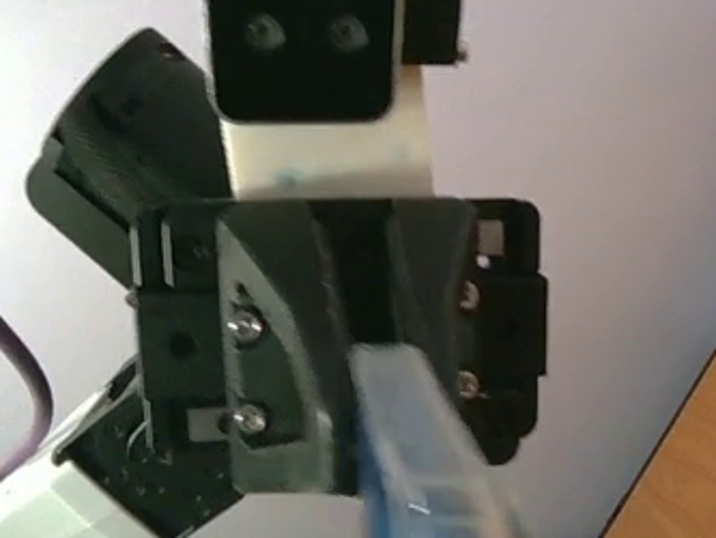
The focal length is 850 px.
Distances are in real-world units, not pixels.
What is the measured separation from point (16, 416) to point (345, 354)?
2.009 feet

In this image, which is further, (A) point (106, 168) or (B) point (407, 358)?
(A) point (106, 168)

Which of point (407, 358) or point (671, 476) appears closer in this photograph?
point (407, 358)

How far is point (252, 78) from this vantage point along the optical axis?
19.1 centimetres

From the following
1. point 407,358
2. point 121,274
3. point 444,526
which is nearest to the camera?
point 444,526

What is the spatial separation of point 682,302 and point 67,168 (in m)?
0.578

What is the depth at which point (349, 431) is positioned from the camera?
0.128 m

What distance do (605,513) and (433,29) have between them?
25.04 inches

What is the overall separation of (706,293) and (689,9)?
0.240 metres

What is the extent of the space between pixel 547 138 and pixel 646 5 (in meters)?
0.136

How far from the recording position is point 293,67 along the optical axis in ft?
0.627

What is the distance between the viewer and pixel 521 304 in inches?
8.59

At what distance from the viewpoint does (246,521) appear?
704mm

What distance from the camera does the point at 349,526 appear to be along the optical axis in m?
0.712

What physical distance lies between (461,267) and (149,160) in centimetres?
13.0

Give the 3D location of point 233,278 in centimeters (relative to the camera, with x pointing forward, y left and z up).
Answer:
(18.3, 2.6, -0.2)

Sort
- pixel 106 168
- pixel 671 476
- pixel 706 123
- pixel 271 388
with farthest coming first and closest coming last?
pixel 706 123
pixel 671 476
pixel 106 168
pixel 271 388

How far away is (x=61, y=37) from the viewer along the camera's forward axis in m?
0.645

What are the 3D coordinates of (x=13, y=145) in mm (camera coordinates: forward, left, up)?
(654, 254, 91)

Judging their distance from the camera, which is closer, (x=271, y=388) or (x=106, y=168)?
(x=271, y=388)

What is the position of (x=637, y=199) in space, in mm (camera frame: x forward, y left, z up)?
(702, -238, 59)

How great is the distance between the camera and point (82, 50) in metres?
0.646

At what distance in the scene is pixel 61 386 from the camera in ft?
2.219
